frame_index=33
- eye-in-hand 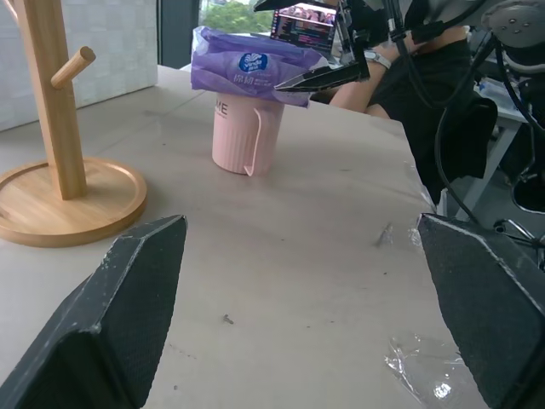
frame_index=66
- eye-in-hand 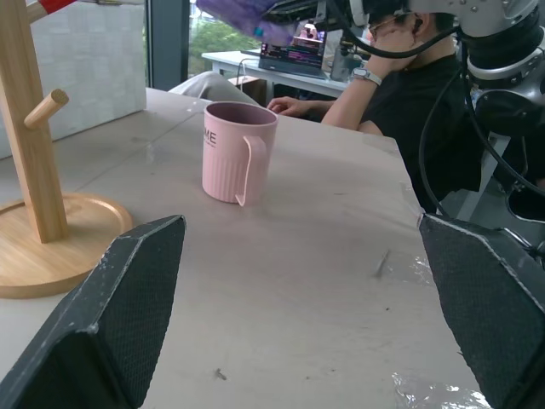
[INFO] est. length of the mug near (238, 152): 4.4 in.
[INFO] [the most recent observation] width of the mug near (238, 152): 2.8 in.
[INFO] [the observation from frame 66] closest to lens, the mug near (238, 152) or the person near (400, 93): The mug.
